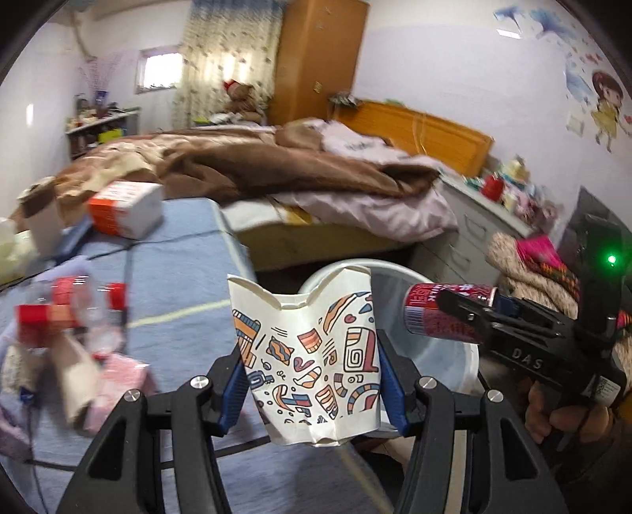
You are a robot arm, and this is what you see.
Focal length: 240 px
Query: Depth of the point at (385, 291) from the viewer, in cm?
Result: 36.9
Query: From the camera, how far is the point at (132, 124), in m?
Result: 1.541
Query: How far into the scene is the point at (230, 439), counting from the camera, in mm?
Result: 153
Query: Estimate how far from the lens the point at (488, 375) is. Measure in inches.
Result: 30.0
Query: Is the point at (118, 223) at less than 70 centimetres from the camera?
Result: yes
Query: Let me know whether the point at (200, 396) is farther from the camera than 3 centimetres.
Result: yes
